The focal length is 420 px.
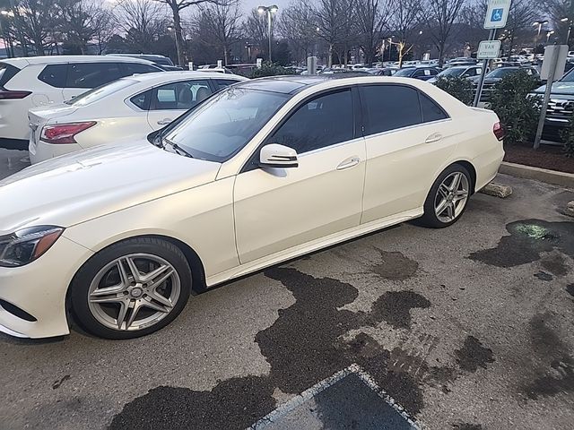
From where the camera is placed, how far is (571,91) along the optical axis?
7629 mm

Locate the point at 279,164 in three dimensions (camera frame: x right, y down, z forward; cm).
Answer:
(-5, -34, 279)

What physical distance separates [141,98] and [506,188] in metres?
4.82

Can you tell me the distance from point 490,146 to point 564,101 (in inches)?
150

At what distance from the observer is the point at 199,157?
9.80ft

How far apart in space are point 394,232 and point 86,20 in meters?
36.9

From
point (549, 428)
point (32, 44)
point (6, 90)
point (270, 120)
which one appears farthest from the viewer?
point (32, 44)

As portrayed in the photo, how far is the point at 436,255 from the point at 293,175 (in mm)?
1651

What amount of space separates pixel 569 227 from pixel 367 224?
240 centimetres

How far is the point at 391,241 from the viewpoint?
160 inches

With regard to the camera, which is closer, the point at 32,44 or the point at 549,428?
the point at 549,428

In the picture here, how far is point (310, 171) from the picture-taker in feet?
10.1

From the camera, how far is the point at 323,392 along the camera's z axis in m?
2.23

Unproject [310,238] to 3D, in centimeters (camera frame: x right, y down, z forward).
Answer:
(19, 19, 328)

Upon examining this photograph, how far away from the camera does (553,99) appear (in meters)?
7.13

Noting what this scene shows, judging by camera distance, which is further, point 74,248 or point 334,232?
point 334,232

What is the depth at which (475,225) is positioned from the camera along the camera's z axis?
175 inches

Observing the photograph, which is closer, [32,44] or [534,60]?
[32,44]

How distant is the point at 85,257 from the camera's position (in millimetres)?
2332

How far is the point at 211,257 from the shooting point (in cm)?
279

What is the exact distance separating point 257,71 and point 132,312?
13.8 m

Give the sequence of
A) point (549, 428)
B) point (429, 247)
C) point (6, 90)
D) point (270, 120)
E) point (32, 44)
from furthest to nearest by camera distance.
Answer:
point (32, 44) > point (6, 90) > point (429, 247) > point (270, 120) > point (549, 428)

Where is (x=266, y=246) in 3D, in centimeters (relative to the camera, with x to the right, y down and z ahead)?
(-15, 23, 304)
